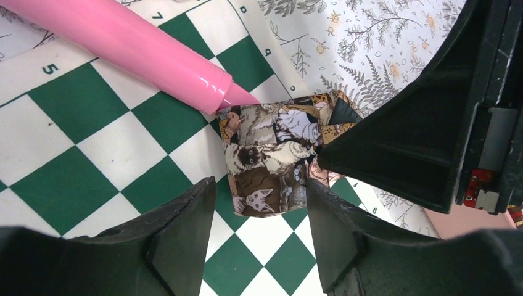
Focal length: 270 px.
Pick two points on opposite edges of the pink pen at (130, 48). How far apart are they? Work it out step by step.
Physical span ~ 3.1 cm
Edges: (121, 67), (146, 20)
Apparent span = sqrt((146 - 121)**2 + (67 - 20)**2) = 53 px
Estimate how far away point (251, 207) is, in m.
0.16
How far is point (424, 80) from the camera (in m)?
0.13
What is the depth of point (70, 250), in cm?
4.2
